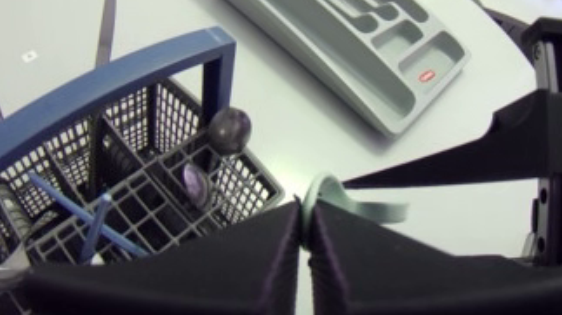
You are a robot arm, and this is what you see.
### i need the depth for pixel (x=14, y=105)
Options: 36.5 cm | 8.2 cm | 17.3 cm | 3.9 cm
36.5 cm

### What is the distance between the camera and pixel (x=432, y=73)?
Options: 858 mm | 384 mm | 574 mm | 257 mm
574 mm

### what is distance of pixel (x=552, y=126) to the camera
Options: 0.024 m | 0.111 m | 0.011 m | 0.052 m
0.111 m

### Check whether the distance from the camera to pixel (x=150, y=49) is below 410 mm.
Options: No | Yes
Yes

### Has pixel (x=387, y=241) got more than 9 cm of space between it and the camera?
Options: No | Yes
No

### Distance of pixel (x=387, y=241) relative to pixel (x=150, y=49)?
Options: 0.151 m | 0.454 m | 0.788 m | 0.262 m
0.151 m

